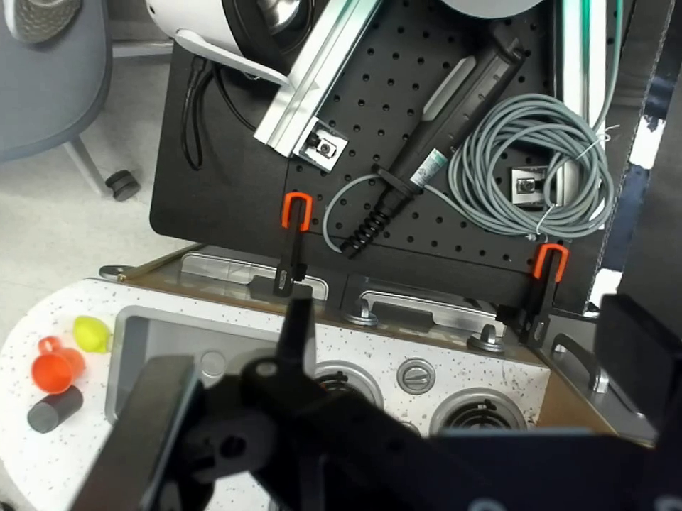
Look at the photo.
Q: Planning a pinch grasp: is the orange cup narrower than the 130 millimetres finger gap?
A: yes
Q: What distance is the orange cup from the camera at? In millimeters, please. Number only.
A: 708
